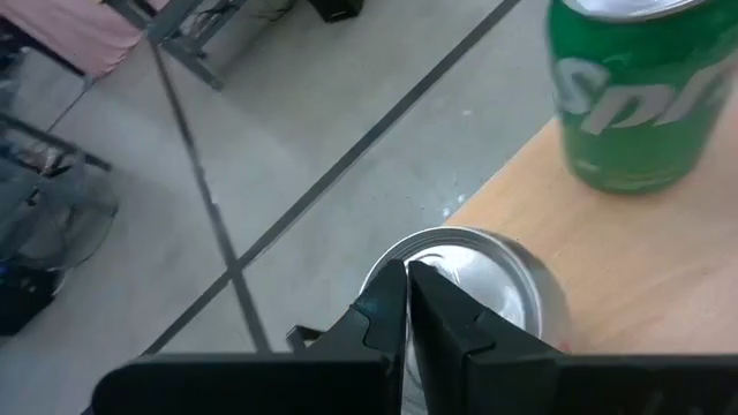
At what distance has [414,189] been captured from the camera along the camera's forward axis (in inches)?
57.62

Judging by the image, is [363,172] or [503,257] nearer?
[503,257]

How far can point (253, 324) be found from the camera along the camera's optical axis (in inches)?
62.70

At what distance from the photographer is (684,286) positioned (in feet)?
0.577

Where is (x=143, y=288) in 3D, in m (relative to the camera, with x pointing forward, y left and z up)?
(2.061, 1.272, -0.433)

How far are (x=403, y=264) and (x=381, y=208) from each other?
1407 millimetres

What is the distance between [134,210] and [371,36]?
186.7 centimetres

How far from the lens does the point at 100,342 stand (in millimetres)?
2051

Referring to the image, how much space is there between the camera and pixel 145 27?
2121 millimetres

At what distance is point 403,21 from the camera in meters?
1.873

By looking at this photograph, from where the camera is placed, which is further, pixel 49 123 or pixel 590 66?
pixel 49 123

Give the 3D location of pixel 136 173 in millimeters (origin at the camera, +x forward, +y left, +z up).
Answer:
(2616, 1664, 264)

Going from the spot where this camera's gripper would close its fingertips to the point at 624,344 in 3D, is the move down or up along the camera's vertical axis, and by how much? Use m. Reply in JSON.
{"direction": "down", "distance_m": 0.045}

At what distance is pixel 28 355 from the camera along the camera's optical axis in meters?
2.351

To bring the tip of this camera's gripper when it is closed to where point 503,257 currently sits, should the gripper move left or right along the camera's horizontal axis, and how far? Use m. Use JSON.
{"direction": "right", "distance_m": 0.030}

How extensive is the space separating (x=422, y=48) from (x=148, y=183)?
1971mm

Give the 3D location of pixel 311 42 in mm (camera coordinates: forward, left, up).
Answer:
(2192, 356, 995)

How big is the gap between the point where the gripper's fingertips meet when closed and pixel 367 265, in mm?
1341

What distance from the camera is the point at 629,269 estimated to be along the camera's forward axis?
18.9 cm

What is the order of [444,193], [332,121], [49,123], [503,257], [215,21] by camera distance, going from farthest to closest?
[49,123] > [215,21] > [332,121] > [444,193] > [503,257]

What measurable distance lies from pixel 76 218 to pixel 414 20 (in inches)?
108.97

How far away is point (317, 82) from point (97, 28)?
277.0 cm

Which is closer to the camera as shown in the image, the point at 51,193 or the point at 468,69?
the point at 468,69

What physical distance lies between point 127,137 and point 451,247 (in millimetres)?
3459

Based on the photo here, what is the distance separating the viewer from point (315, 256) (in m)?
1.578

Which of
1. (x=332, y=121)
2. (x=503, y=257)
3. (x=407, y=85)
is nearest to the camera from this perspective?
(x=503, y=257)

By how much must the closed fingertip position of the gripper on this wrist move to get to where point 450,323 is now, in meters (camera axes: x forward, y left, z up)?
(-0.042, -0.004, -0.001)
